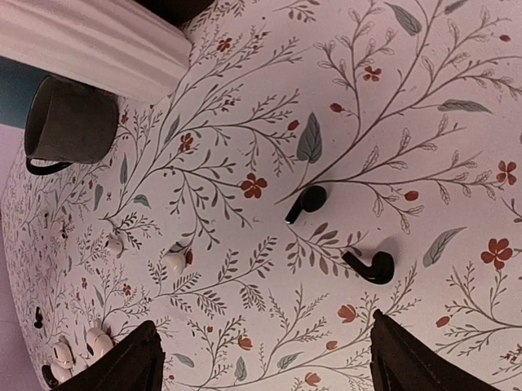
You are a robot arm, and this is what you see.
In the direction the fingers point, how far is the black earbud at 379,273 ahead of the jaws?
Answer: 43 mm
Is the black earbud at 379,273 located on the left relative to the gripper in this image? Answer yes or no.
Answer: no
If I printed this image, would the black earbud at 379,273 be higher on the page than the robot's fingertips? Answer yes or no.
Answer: yes
